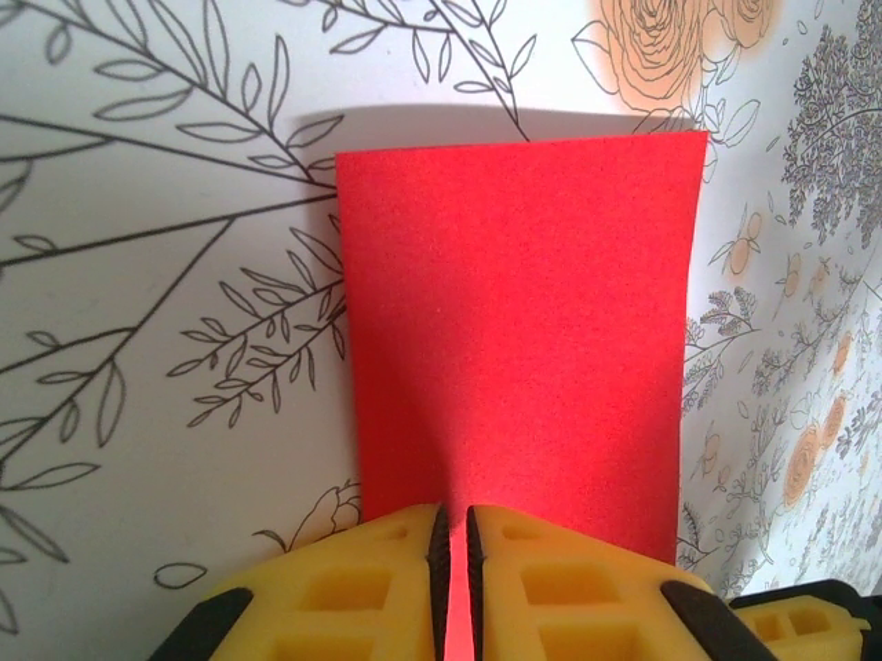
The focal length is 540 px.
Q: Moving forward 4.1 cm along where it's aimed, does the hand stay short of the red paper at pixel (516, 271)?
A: no
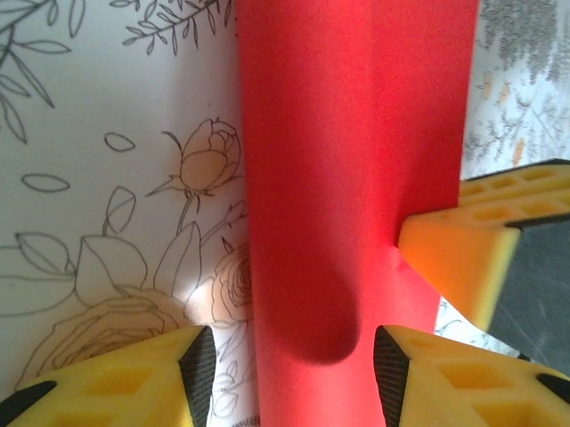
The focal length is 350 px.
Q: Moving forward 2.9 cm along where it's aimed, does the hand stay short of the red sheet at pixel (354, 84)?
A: no
